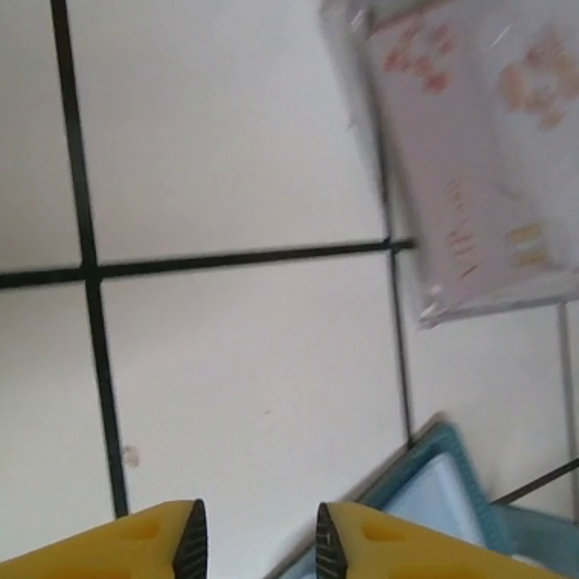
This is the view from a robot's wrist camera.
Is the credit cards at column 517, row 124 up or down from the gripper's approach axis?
up
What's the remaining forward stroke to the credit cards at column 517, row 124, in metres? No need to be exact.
~0.10 m
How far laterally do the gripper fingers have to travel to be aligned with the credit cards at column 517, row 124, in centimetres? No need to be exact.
right by 7 cm
